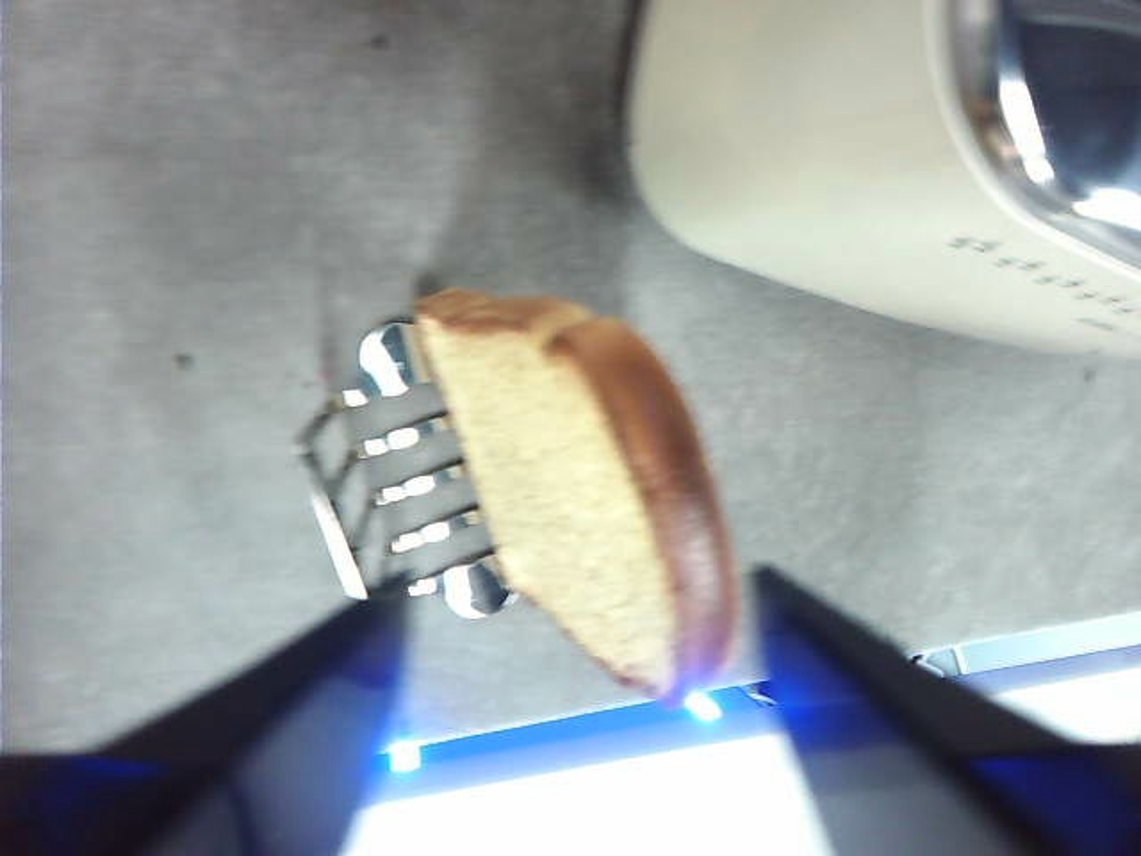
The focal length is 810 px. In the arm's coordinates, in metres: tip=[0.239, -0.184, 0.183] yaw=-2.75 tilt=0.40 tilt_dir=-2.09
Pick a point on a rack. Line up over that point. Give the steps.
Rack: at (384, 484)
Spot straight below the gripper: (435, 450)
Error right in the image ≈ -0.019 m
Error up in the image ≈ -0.011 m
Image right, in the arm's axes = (cos(yaw), sin(yaw)) = (cos(-2.75), sin(-2.75)) = (-0.924, -0.382)
Image up, in the arm's axes = (-sin(yaw), cos(yaw)) = (0.382, -0.924)
Move = error right * image right + error up * image up = -0.019 * (-0.924, -0.382) + (-0.011) * (0.382, -0.924) = (0.013, 0.017) m
New position = tip + move = (0.239, -0.184) + (0.013, 0.017) = (0.252, -0.167) m
Distance to move = sqrt(0.013^2 + 0.017^2) = 0.021 m
Lined up already (within 0.02 m)? 0.021 >= 0.02, so no
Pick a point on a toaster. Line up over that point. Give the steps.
Toaster: at (803, 161)
Spot straight below the gripper: (435, 450)
Error right in the image ≈ 0.072 m
Error up in the image ≈ 0.083 m
Image right, in the arm's axes = (cos(yaw), sin(yaw)) = (cos(-2.75), sin(-2.75)) = (-0.924, -0.382)
Image up, in the arm's axes = (-sin(yaw), cos(yaw)) = (0.382, -0.924)
Move = error right * image right + error up * image up = 0.072 * (-0.924, -0.382) + 0.083 * (0.382, -0.924) = (-0.035, -0.104) m
New position = tip + move = (0.239, -0.184) + (-0.035, -0.104) = (0.204, -0.288) m
Distance to move = sqrt((-0.035)^2 + (-0.104)^2) = 0.110 m
Lined up already (within 0.02 m)? 0.110 >= 0.02, so no
